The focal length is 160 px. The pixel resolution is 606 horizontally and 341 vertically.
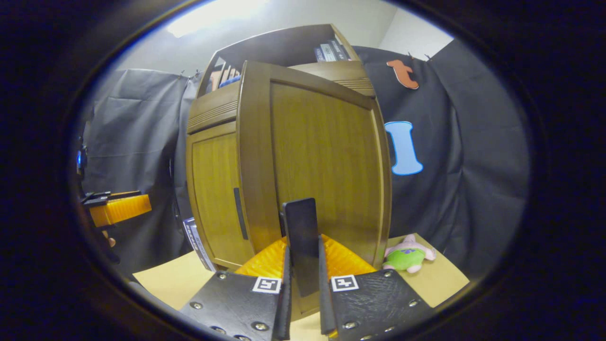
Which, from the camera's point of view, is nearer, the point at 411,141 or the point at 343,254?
the point at 343,254

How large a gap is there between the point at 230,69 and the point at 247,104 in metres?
0.781

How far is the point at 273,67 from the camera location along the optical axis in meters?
0.138

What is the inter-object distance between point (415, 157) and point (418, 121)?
238 mm

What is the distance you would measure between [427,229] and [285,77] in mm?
1077

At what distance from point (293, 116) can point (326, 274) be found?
16.6 cm

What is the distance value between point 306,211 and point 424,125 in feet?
2.953

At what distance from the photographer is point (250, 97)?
129 millimetres

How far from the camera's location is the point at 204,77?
15.63 inches

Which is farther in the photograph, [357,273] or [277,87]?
[277,87]

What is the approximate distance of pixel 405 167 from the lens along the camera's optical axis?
0.645m

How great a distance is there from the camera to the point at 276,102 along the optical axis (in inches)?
5.75

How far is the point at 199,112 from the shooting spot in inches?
14.67

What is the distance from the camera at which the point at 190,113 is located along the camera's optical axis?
0.378 meters

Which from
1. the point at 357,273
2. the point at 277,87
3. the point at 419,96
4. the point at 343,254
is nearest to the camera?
the point at 357,273

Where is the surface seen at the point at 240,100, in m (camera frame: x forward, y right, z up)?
(0.124, -0.063, 0.083)

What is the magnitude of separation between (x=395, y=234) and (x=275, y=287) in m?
0.865

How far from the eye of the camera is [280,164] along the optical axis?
0.151m

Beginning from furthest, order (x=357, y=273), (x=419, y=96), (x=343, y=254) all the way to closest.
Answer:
(x=419, y=96)
(x=343, y=254)
(x=357, y=273)

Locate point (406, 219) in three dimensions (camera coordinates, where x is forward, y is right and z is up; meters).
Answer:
(0.660, 0.562, -0.278)

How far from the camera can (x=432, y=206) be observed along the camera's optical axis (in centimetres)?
63.6

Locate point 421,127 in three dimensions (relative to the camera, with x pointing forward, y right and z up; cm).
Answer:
(61.6, 64.9, 29.4)

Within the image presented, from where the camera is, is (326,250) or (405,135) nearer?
(326,250)
